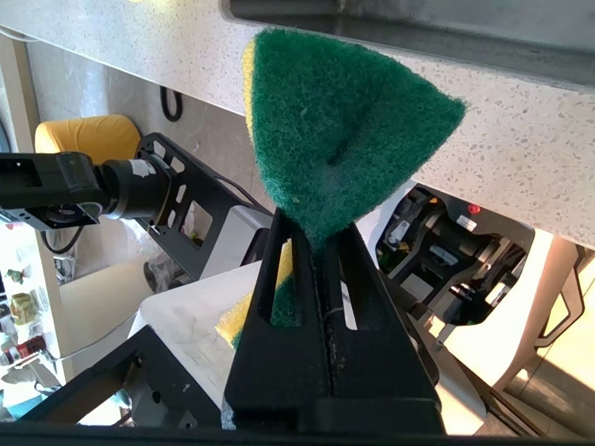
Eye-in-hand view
Q1. I'd like the distance from the camera to the spot at column 147, row 95. Answer in m. A rough figure will do. Digits only.
A1. 2.14

Q2. I'd like the distance from the camera to the spot at column 444, row 325. Answer in m. A rough figure will do. Digits only.
A2. 1.16

Q3. I'd like the distance from the camera to the spot at column 135, row 263. Answer in m. A rough figure will do. Digits only.
A3. 2.18

Q4. I'd like the distance from the camera to the spot at column 524, row 47. Answer in m. A rough figure will do. Digits only.
A4. 0.41

Q5. I'd like the distance from the camera to the spot at column 129, row 307. Answer in m. A rough figure will do. Digits only.
A5. 1.96

Q6. I'd like the distance from the camera to the spot at column 492, row 409. Answer in m. A rough figure will do. Digits only.
A6. 0.39

Q7. In this picture, how far from the camera is the spot at column 144, row 316 in m? A rough figure will do. Digits only.
A7. 0.28

